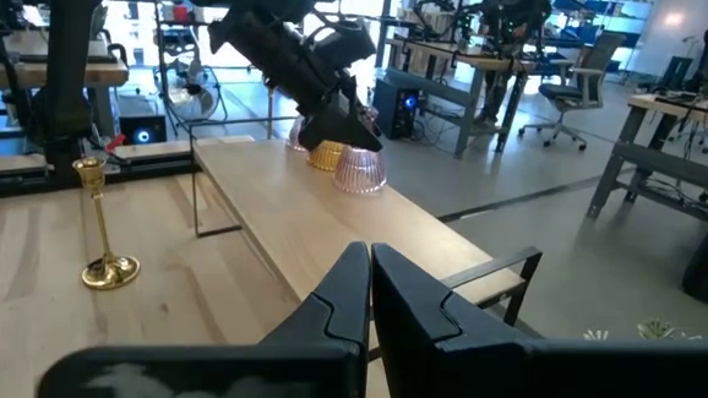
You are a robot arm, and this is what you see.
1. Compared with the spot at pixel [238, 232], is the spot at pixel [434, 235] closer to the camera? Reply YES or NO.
YES.
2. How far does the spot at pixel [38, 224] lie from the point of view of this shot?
~57.9 cm.
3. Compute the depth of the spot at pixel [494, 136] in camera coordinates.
~396.8 cm.
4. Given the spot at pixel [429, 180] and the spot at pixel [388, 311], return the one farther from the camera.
The spot at pixel [429, 180].
